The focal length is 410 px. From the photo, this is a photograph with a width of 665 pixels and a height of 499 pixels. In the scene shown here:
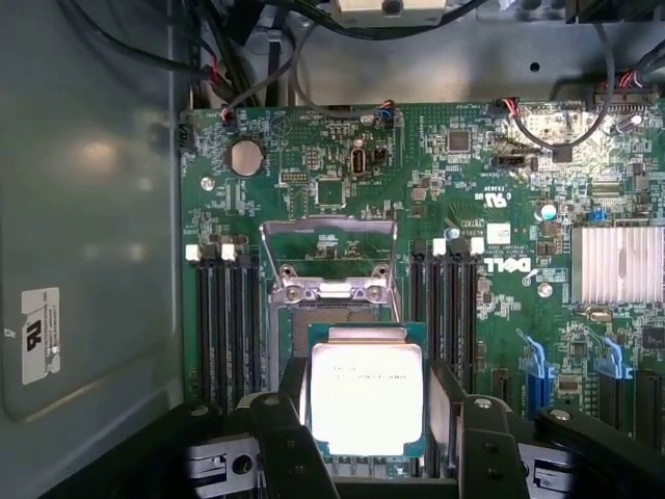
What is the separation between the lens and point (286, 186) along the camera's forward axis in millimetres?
238

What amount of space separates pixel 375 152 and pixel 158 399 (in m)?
0.180

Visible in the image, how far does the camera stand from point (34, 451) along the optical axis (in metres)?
0.134

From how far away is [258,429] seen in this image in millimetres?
91

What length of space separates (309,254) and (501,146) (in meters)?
0.125

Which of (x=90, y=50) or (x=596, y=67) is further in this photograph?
(x=596, y=67)

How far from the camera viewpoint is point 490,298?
233mm

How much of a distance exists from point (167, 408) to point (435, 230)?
18.5cm

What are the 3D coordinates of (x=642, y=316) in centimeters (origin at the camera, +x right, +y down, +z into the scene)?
(17.6, 3.5, 22.9)

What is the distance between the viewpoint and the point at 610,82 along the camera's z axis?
209 millimetres

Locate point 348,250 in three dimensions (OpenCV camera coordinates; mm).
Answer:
(10, -2, 237)

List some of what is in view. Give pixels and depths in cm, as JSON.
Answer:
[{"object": "socket", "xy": [335, 313], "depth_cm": 23.2}, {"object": "chip", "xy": [366, 399], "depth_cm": 13.7}]

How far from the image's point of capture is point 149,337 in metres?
0.210

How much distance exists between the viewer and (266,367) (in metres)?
0.241

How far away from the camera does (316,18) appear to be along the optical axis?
191 millimetres

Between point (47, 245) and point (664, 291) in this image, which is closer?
point (47, 245)

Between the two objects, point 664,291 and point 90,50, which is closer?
point 90,50

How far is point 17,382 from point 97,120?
103 mm
